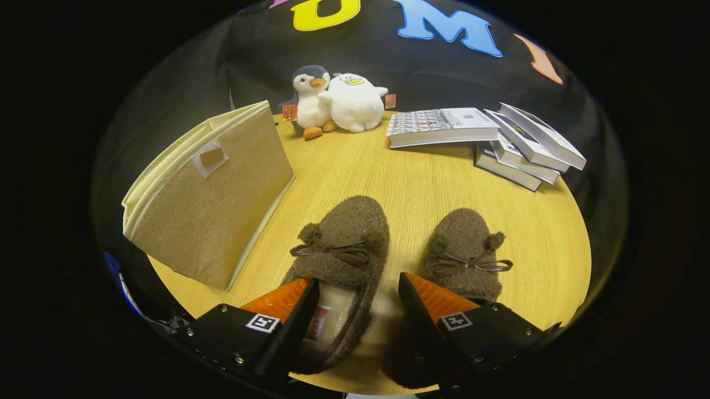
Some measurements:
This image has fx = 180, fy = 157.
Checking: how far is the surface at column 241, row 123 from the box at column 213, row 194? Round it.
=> 4 in
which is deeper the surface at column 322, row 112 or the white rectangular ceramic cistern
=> I don't see any white rectangular ceramic cistern in this image.
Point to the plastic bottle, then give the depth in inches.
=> I can't answer that: there isn't a plastic bottle in the photo.
